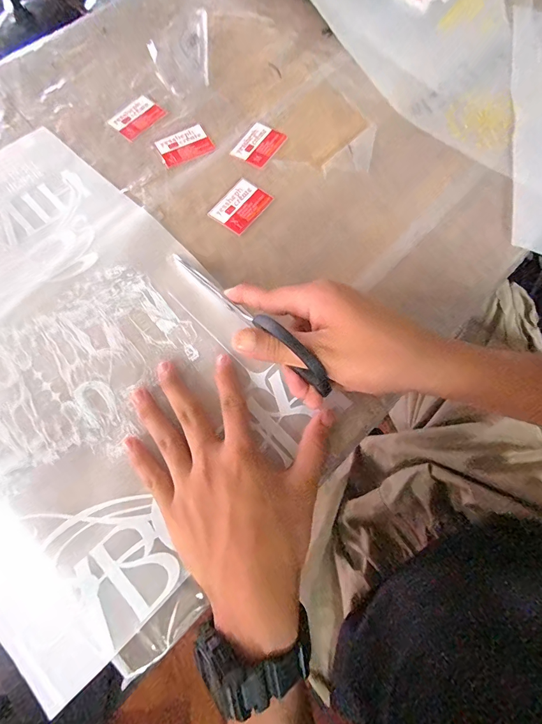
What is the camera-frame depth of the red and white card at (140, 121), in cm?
37.2
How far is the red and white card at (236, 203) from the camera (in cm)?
33.5
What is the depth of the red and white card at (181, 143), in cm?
36.1
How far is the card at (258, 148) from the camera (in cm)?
35.8
